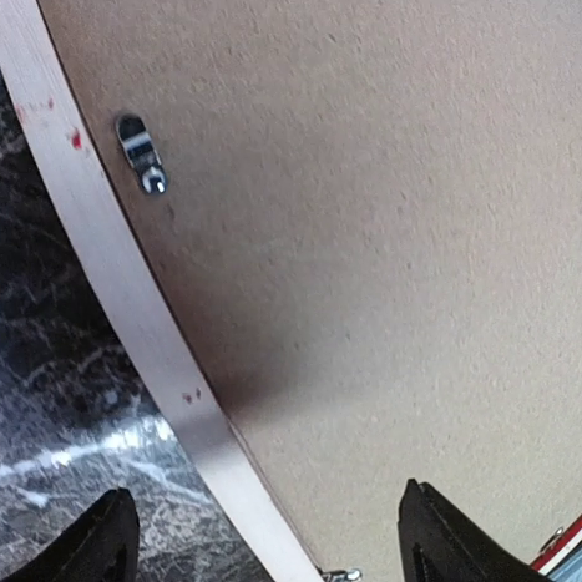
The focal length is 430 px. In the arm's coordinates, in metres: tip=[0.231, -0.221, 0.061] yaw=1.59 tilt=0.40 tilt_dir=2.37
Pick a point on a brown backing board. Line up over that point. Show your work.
Brown backing board: at (404, 232)
Where the gripper would land: (232, 439)
Offset right in the picture ≈ 0.063 m
Offset up in the picture ≈ 0.064 m
Picture right, in the arm's axes = (cos(yaw), sin(yaw)) = (cos(1.59), sin(1.59)) = (-0.019, 1.000)
Picture up, in the arm's axes = (-sin(yaw), cos(yaw)) = (-1.000, -0.019)
Move = offset right × picture right + offset up × picture up = 0.063 × (-0.019, 1.000) + 0.064 × (-1.000, -0.019) = (-0.065, 0.062) m
New position = tip + move = (0.231, -0.221) + (-0.065, 0.062) = (0.166, -0.159) m
Length of the move = √((-0.065)² + 0.062²) = 0.090 m
Lined up before moving (within 0.02 m)? 0.090 ≥ 0.02, so no
